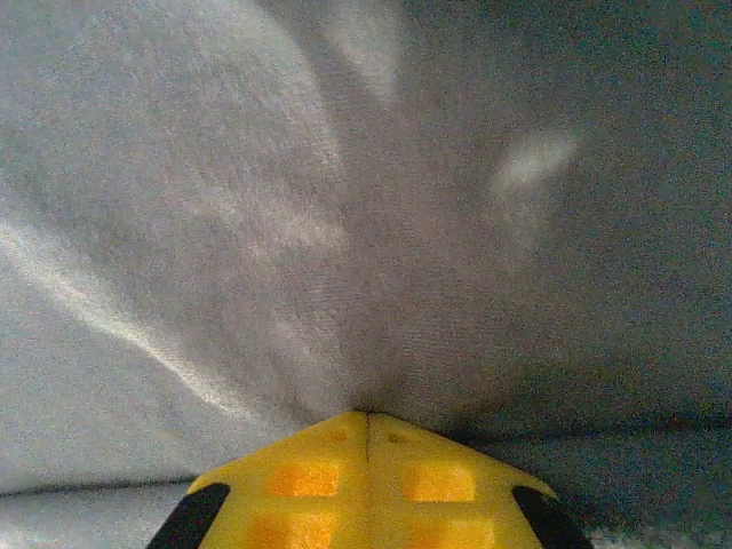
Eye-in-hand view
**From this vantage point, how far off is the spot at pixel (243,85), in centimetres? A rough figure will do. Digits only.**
7

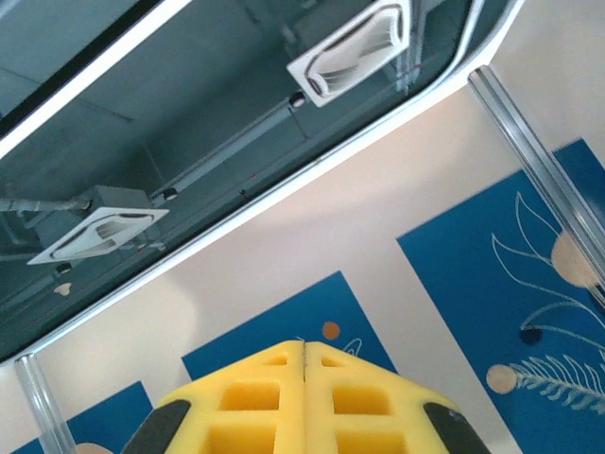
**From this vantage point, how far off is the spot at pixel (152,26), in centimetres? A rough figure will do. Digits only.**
149

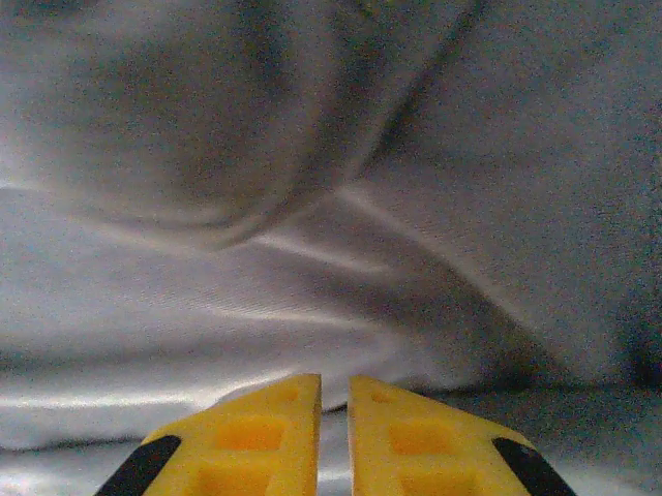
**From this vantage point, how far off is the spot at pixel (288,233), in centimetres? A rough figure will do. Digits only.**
10

